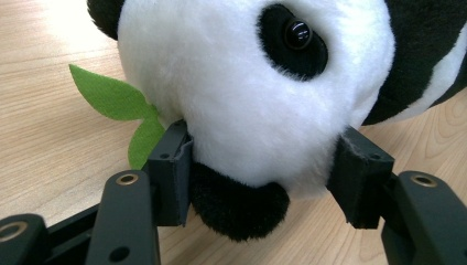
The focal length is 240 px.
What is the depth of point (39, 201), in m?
0.110
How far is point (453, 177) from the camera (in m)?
0.203
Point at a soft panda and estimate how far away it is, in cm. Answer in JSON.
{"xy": [277, 72], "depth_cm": 8.4}
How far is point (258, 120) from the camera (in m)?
0.087
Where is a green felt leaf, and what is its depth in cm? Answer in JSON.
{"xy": [150, 130], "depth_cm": 10.9}
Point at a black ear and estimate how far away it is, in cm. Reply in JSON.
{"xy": [240, 210], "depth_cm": 9.4}
